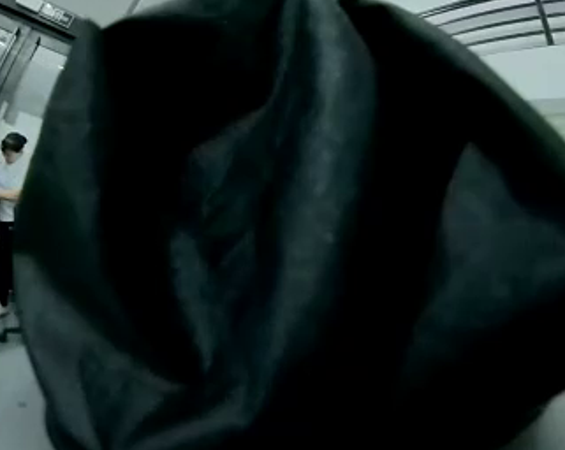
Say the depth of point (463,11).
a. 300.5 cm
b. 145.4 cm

b

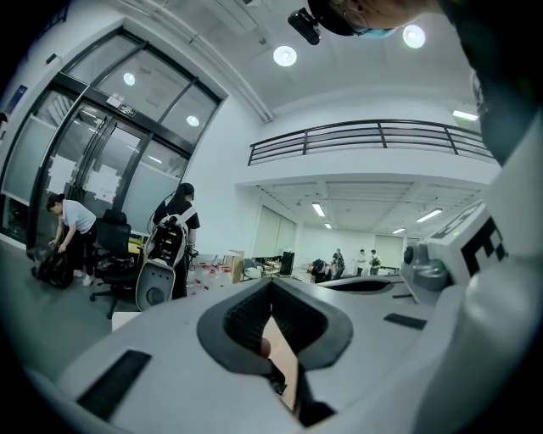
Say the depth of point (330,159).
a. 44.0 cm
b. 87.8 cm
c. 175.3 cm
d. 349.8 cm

c

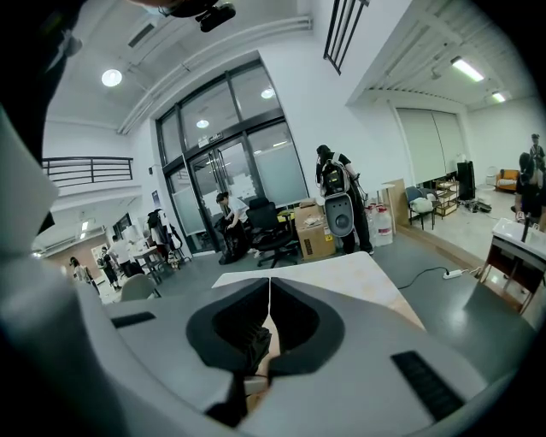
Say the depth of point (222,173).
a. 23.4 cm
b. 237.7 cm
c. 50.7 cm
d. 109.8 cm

b

